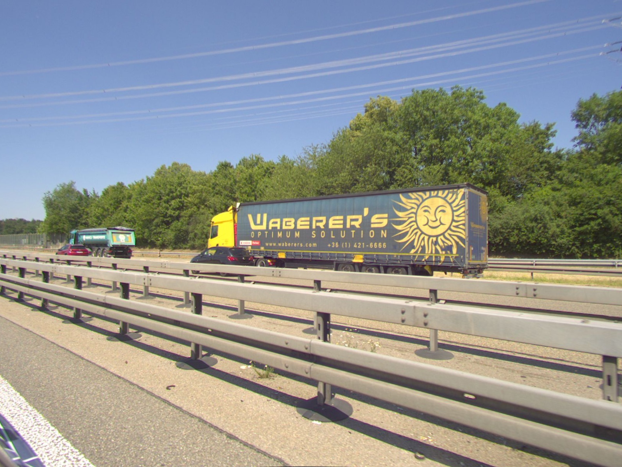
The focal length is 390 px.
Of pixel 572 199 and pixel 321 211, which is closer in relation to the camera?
pixel 321 211

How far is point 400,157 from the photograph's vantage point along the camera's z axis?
39905mm

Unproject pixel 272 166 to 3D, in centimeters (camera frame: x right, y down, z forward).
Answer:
(-608, -1028, 6109)

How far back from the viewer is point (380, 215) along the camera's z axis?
56.0ft

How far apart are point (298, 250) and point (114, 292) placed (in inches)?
393

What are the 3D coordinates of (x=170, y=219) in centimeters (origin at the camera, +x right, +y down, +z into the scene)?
(-2185, -213, 5983)

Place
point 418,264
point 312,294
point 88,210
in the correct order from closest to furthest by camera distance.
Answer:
1. point 312,294
2. point 418,264
3. point 88,210

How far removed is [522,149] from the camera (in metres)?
36.7

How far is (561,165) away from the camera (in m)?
38.9

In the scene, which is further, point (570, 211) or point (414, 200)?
point (570, 211)

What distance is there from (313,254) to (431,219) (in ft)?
20.5

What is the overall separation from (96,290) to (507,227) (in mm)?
14292

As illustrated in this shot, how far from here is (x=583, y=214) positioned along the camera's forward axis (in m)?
30.7

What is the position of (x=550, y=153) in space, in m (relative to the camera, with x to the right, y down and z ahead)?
(23.32, -7.53, 38.06)

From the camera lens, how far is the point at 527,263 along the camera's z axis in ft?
49.6

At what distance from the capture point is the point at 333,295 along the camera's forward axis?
12.4m

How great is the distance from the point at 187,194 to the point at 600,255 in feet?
169

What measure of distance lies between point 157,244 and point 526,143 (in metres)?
52.5

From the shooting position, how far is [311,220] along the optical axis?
64.0ft

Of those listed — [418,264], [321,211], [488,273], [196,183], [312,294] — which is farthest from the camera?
[196,183]

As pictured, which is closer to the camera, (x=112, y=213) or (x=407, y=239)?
(x=407, y=239)

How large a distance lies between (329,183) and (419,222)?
26.2 metres

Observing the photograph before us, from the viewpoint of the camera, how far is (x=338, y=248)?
60.4 ft
